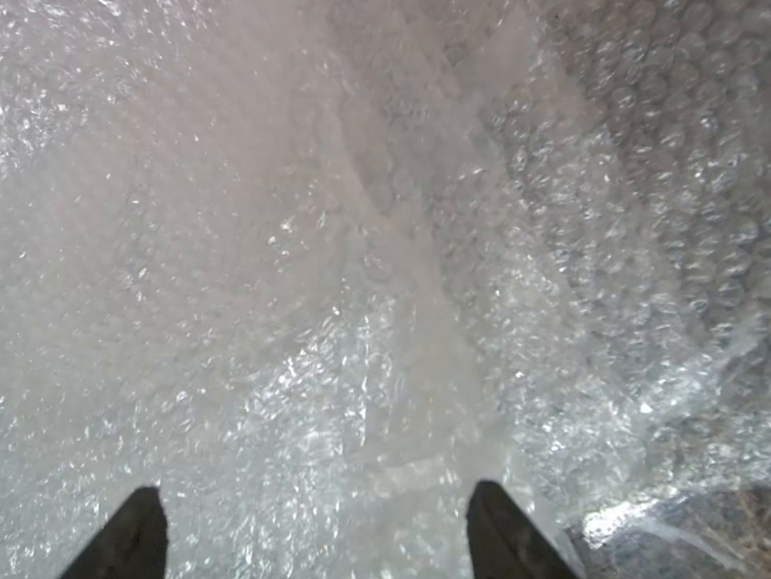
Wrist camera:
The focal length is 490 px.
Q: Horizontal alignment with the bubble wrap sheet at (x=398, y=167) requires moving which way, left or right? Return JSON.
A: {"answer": "right"}
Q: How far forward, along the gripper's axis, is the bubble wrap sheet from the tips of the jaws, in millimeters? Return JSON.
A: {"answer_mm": 126}
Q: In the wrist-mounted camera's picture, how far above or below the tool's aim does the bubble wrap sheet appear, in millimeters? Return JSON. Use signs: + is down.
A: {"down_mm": -20}
